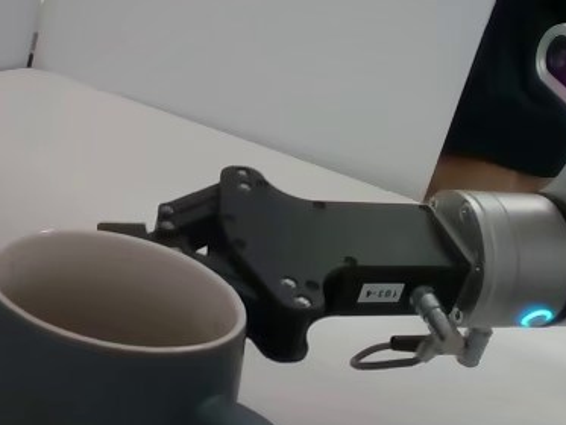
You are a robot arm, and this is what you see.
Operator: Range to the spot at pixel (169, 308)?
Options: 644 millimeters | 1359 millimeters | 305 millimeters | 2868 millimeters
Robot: 305 millimeters
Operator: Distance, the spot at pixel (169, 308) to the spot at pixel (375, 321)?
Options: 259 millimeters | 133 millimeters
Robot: 259 millimeters
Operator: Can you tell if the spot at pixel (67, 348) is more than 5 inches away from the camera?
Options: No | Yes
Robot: Yes
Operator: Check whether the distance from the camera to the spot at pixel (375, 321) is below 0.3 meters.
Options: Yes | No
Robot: No
